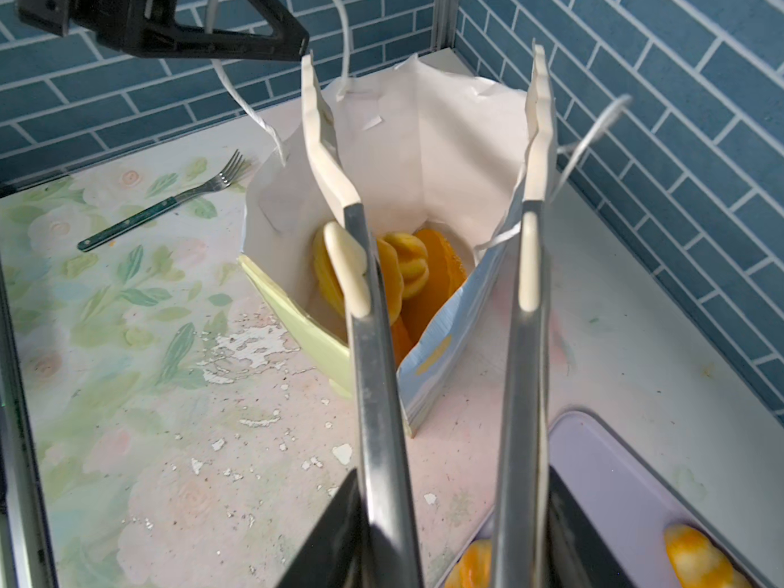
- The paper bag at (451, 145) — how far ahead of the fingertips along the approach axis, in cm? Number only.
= 28.8
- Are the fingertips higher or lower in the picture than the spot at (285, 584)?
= higher
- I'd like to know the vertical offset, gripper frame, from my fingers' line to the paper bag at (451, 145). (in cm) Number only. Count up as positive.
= +2.4
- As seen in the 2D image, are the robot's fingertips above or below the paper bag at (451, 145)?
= below
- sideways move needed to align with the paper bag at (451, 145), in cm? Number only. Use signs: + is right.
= +1.0
